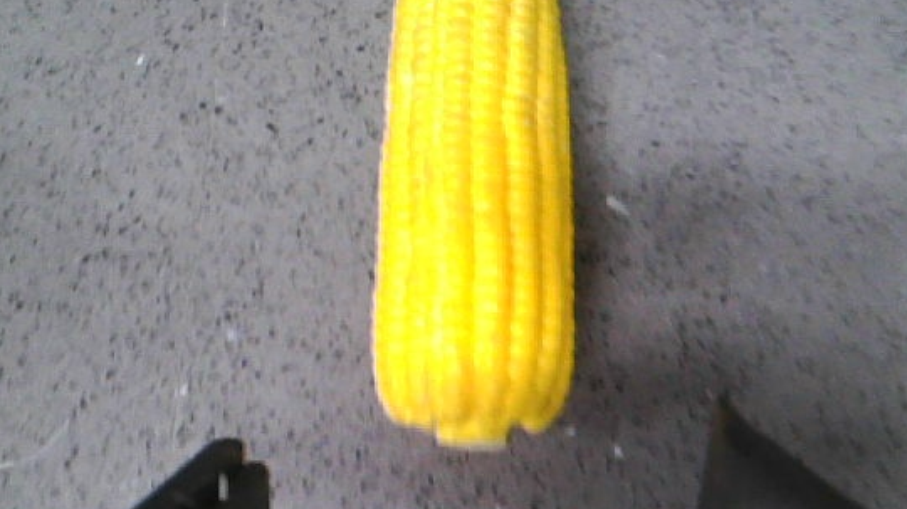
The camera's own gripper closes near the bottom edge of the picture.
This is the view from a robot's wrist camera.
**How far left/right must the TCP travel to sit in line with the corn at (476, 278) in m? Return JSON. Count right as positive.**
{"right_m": -0.001}

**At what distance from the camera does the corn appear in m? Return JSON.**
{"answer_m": 0.196}

